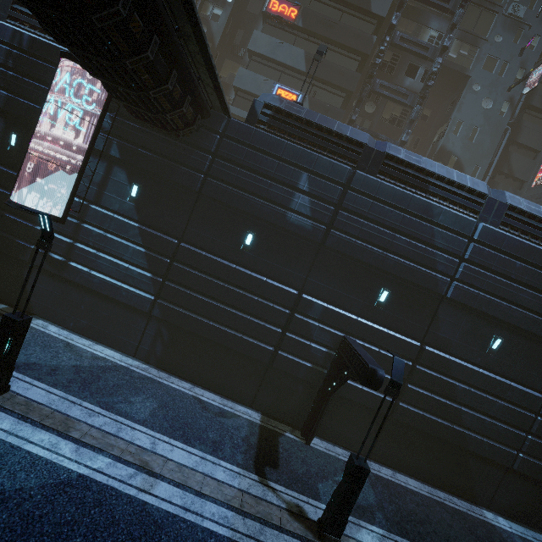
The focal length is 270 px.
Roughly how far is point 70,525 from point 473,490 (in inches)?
633

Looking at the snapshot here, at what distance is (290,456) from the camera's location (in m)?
10.6

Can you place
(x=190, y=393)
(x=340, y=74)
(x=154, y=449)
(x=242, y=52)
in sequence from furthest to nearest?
(x=242, y=52) > (x=340, y=74) > (x=190, y=393) > (x=154, y=449)

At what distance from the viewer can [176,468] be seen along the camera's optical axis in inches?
318

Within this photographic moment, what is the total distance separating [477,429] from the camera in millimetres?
12289

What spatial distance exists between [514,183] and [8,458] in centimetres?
3761

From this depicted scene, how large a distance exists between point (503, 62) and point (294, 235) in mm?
27732

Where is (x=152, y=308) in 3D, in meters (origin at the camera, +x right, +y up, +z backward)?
(-5.57, -1.78, -12.77)

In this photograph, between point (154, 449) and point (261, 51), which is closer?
point (154, 449)

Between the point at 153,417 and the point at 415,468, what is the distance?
473 inches

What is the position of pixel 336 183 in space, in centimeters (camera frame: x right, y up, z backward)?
(294, 392, -1212)

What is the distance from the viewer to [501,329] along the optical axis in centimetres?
1227

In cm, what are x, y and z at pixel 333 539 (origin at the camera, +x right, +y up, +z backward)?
(177, -761, -769)

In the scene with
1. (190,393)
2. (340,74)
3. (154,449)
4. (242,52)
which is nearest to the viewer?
(154,449)

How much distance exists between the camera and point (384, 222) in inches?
472

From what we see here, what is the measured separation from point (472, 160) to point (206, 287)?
2604 cm

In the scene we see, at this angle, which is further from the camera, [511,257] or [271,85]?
[271,85]

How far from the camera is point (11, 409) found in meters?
7.77

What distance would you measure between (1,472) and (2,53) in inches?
653

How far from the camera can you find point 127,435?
8.55 m

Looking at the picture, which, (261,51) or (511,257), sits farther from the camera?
(261,51)

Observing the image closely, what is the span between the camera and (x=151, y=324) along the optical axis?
500 inches

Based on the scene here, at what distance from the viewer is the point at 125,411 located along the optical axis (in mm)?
9469
